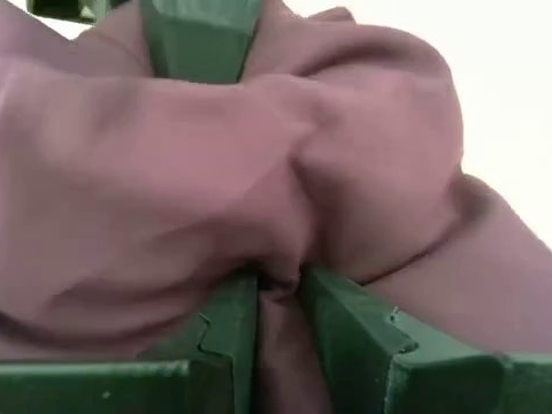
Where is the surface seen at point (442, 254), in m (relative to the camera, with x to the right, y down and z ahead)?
(0.050, 0.014, 0.116)

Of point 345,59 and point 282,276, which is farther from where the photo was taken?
point 345,59

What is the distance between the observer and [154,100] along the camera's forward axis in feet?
0.354

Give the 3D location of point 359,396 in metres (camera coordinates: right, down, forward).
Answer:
(0.016, 0.036, 0.072)

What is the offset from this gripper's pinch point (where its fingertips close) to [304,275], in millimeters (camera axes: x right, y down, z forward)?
(6, -1, -5)

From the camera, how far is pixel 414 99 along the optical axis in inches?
4.78

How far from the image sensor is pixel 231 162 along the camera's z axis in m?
0.105

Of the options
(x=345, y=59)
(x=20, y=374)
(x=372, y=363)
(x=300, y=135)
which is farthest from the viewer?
(x=345, y=59)

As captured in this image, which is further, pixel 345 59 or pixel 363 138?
pixel 345 59

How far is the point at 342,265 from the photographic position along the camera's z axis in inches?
4.51

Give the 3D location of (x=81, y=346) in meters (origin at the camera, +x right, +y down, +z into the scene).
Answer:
(-0.060, 0.043, 0.110)

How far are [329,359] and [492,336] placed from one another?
51mm

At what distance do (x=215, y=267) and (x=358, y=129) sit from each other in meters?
0.059

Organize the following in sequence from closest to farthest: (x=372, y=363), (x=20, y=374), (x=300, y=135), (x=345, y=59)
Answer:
(x=20, y=374) → (x=372, y=363) → (x=300, y=135) → (x=345, y=59)

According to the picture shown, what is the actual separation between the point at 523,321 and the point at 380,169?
58 mm

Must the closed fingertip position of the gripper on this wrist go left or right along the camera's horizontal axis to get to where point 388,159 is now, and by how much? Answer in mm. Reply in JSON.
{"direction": "right", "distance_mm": 31}

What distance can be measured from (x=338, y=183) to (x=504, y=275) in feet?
0.182

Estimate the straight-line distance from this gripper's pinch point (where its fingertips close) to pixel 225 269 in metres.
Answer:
0.018

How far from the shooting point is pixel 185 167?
10.3 cm

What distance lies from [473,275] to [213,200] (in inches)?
3.09

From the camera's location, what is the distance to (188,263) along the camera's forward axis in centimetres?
11.0

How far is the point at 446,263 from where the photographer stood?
11.5cm

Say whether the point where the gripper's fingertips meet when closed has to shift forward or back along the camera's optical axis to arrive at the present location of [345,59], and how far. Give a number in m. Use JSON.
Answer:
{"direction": "forward", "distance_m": 0.021}

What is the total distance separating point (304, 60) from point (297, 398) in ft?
0.338

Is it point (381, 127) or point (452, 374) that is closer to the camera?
point (452, 374)

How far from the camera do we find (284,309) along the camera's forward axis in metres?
0.105

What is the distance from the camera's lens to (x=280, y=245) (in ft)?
0.349
